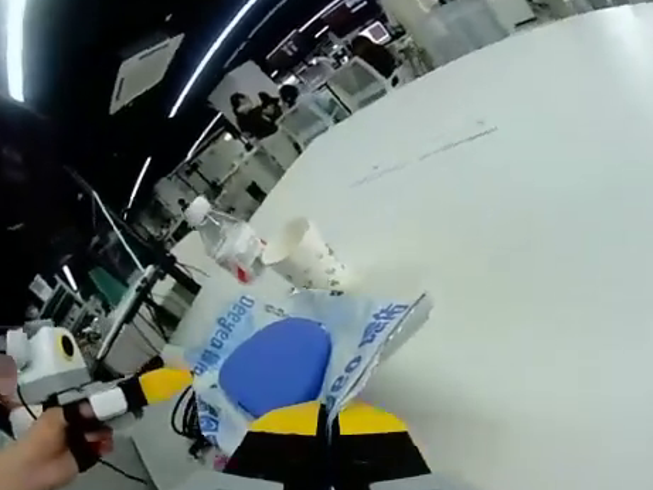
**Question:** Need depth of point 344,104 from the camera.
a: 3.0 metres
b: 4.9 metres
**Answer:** a

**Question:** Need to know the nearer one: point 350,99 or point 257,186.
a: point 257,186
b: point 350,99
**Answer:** b

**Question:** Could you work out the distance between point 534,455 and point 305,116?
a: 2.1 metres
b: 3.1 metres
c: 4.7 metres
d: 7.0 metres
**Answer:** b

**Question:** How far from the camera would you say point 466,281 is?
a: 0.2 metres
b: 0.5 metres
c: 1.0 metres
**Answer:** a

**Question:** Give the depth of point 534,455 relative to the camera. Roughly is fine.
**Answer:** 0.1 metres

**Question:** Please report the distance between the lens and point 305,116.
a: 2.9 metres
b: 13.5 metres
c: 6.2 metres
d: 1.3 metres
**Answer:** a

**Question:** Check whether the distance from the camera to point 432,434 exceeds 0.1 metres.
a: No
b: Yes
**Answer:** b

